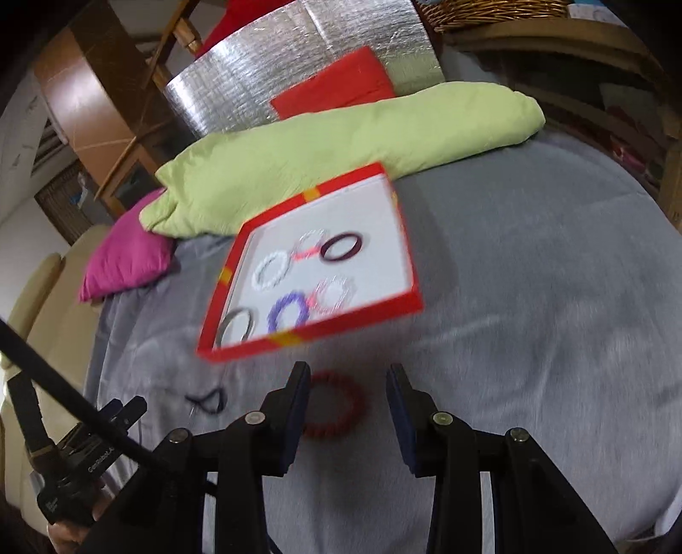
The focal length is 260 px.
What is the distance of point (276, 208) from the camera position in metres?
0.42

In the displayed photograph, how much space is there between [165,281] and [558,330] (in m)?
0.80

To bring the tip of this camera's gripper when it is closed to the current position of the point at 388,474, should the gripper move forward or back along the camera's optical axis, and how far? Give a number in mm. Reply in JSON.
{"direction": "forward", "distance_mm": 20}

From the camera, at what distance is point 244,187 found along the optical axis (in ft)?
1.38

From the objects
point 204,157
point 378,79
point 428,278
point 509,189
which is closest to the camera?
point 428,278

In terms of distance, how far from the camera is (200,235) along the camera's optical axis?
0.54 m

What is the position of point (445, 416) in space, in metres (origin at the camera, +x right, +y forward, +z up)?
(0.033, 0.077, -0.039)

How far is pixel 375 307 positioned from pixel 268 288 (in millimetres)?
173

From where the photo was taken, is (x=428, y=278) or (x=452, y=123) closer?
(x=428, y=278)

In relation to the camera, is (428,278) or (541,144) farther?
(541,144)

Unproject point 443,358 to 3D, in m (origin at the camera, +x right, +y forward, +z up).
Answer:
(0.073, 0.182, -0.043)

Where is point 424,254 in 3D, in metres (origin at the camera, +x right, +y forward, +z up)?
(0.080, 0.254, 0.047)

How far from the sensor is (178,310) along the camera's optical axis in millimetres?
436

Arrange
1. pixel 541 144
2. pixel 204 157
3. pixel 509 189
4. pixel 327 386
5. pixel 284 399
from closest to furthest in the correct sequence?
pixel 284 399 < pixel 327 386 < pixel 509 189 < pixel 541 144 < pixel 204 157

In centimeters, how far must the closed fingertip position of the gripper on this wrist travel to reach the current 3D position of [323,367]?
9.9

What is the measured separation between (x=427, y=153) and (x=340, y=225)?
0.578 feet

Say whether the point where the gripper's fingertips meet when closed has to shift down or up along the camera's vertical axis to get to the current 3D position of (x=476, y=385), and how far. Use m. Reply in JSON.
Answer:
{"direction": "down", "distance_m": 0.023}

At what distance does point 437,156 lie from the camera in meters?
0.34

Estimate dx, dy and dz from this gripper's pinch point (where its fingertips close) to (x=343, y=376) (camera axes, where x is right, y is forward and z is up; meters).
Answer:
(-0.003, 0.081, -0.026)

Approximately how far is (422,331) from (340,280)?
0.11 meters

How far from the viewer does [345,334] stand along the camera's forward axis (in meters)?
0.23

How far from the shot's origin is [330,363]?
223 mm

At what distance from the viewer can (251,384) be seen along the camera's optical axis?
0.25 metres

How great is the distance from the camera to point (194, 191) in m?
0.43

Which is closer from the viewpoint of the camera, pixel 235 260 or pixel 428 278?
pixel 428 278

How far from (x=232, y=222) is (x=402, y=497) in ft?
1.67

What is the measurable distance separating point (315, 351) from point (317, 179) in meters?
0.30
